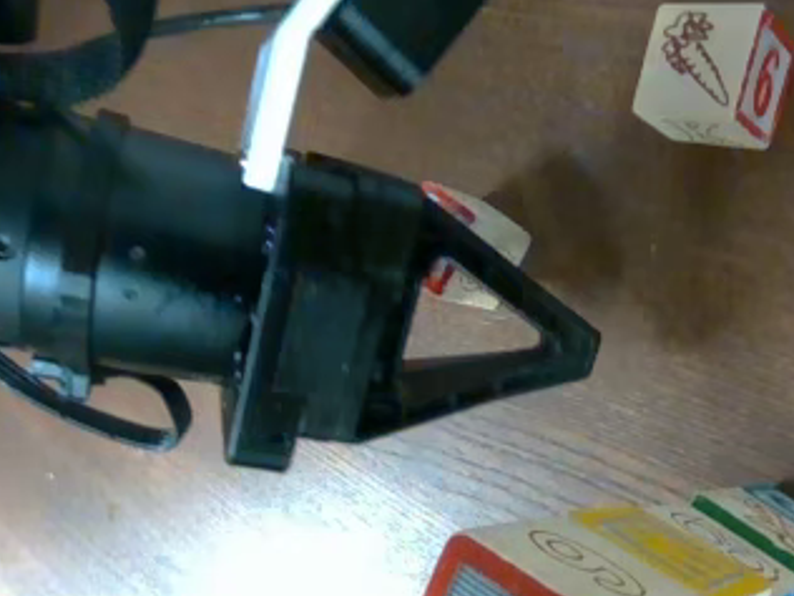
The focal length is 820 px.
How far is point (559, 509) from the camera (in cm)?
27.3
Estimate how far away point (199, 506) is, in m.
0.394
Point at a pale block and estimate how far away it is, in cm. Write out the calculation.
Position in the image: (719, 54)
Endpoints: (645, 54), (787, 89)
Size in the image = sqrt((787 - 645)^2 + (89 - 54)^2) = 146 px
Actual size ≈ 4.1 cm
Depth = focal length * actual size / size in the image = 820 * 4.1 / 146 = 23.0 cm
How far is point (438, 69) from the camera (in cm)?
31.2
